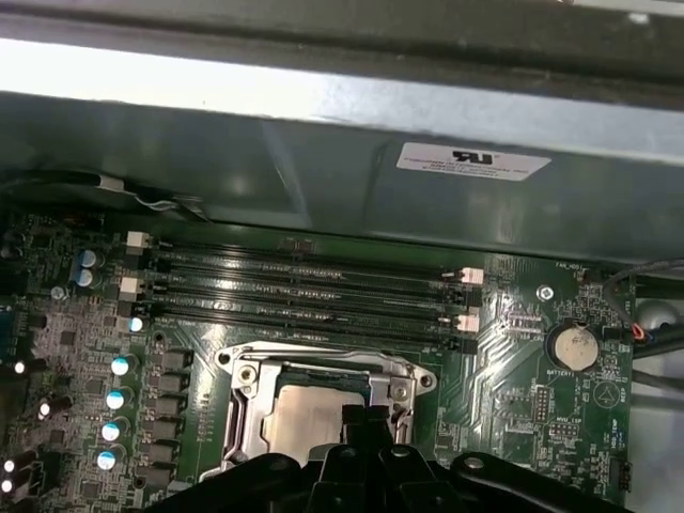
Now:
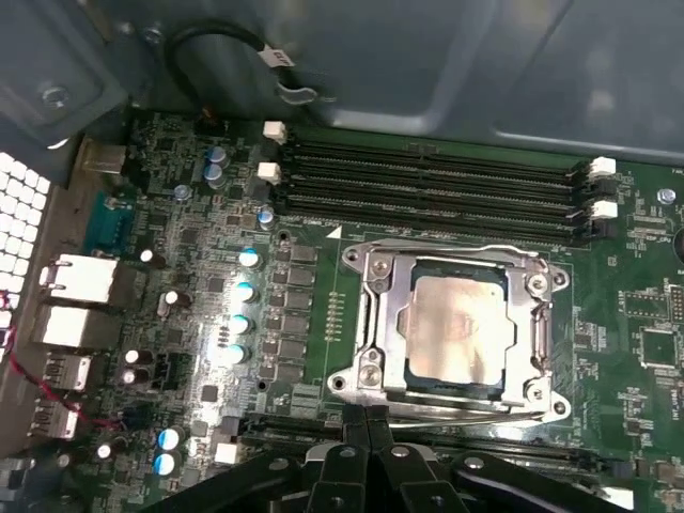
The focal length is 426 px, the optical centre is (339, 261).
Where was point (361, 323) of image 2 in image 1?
[229, 427]
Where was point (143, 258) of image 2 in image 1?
[18, 369]
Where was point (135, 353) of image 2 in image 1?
[12, 462]
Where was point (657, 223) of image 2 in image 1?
[532, 321]
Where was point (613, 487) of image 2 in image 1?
out of view
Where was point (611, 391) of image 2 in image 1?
hidden
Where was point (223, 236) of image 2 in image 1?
[101, 338]
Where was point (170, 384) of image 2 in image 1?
[54, 482]
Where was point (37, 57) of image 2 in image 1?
out of view
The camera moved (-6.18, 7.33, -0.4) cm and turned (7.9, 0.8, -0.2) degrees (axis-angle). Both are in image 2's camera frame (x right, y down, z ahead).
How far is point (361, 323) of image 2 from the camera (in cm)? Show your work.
Same point in image 1: (229, 427)
Lens distortion: small
Without the rotation = (229, 427) rotated by (-7.9, -0.8, 0.2) degrees = (214, 499)
Disparity in y = 499 - 323 = 176 px
Pixels from centre = 499 - 261 = 238 px
Depth = (focal length * move down - pixels from centre * move ahead) / disparity = (426 * 7.33 - 238 * (-0.4)) / 176 = (3122.58 - (-95.2)) / 176 = 3217.78 / 176 = 18.3 cm
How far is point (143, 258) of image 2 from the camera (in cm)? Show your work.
Same point in image 1: (18, 369)
Lens distortion: small
Without the rotation = (18, 369) rotated by (-7.9, -0.8, 0.2) degrees = (-7, 435)
Disparity in y = 435 - 258 = 177 px
Pixels from centre = 435 - 261 = 174 px
Depth = (focal length * move down - pixels from centre * move ahead) / disparity = (426 * 7.33 - 174 * (-0.4)) / 177 = (3122.58 - (-69.6)) / 177 = 3192.18 / 177 = 18.0 cm
